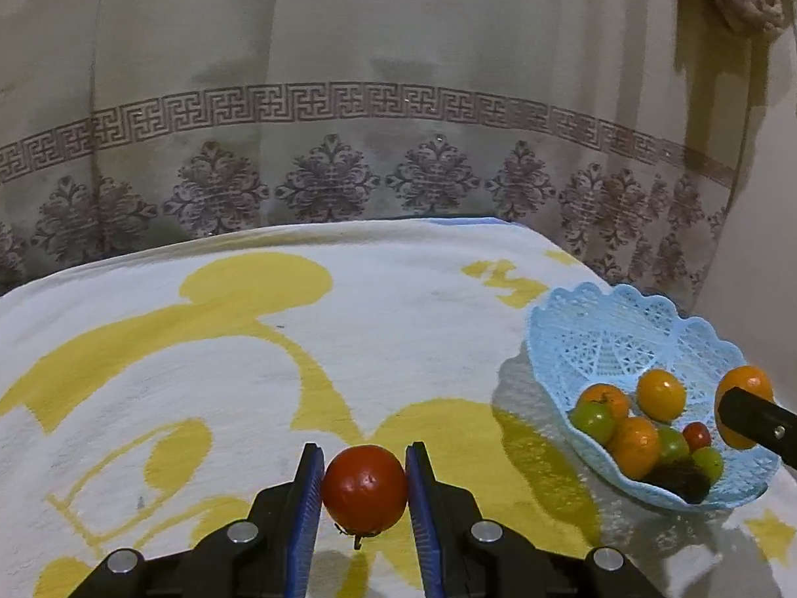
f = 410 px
Input: Pulling a string tight with the green fruit at (592, 418) as the anchor and the red tomato at (362, 488) as the far end, which way does it stretch in the image, right or left?
Output: left
Input: Measured horizontally, which side edge of the photo is a longer distance from the green fruit at (592, 418): right or left?
Output: left
